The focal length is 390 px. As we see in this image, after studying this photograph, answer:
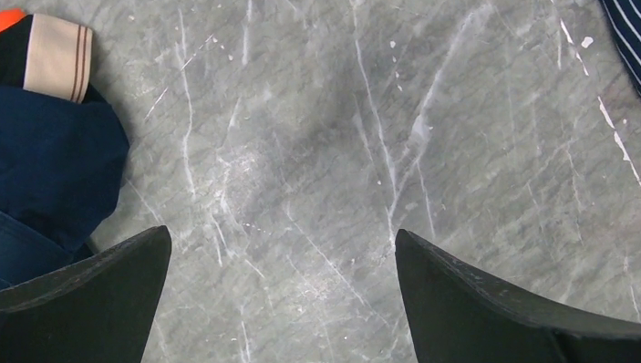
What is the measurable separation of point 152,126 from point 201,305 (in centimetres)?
14.4

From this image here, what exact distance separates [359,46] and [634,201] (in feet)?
0.736

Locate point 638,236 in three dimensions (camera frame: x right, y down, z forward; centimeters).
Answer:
(23.0, 4.0, 29.5)

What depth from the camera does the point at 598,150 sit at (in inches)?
11.21

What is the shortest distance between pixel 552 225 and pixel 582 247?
0.094 feet

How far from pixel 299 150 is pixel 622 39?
0.224 metres

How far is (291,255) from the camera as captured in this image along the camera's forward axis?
0.975 ft

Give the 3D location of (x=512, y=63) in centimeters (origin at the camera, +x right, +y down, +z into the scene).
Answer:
(13.0, -8.0, 27.5)

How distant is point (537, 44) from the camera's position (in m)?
0.272

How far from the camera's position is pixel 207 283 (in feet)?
0.987

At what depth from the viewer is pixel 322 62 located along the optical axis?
0.898ft

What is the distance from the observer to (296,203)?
29.0 cm

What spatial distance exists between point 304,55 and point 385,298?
0.189m

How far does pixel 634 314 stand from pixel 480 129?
7.32 inches

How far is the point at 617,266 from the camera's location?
299mm

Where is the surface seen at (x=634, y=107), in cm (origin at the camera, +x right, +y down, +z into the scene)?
(21.3, -5.0, 28.0)

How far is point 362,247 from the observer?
296mm

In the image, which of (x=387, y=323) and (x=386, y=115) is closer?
(x=386, y=115)

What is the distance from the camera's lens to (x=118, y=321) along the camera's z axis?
104 mm

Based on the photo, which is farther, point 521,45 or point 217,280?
point 217,280

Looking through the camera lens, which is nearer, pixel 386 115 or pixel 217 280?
pixel 386 115
